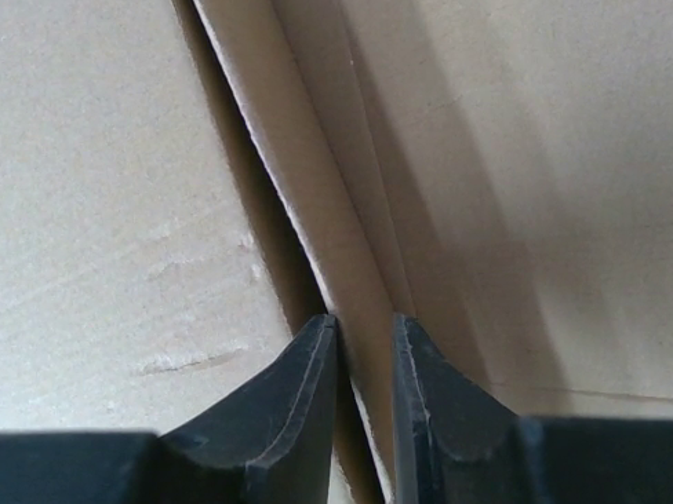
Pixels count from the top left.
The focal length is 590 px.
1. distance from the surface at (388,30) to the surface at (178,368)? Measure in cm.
Roughly 11.6 cm.
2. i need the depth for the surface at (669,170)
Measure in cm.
12.5 cm from the camera.
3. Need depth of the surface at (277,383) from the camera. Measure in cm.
Somewhere near 9.8 cm.
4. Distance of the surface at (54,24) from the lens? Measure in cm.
The depth is 17.2 cm.
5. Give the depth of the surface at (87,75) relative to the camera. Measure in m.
Around 0.170 m.
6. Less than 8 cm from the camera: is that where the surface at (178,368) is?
No
